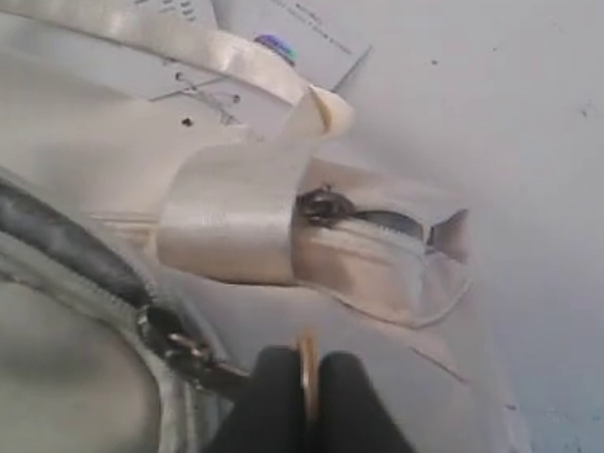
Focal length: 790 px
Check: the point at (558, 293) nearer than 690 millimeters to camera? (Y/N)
Y

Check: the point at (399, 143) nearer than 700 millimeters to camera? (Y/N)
Y

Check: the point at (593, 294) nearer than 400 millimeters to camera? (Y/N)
Y

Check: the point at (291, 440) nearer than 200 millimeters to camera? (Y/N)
Y

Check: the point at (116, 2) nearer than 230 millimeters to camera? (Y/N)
N

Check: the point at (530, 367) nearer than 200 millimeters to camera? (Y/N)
N

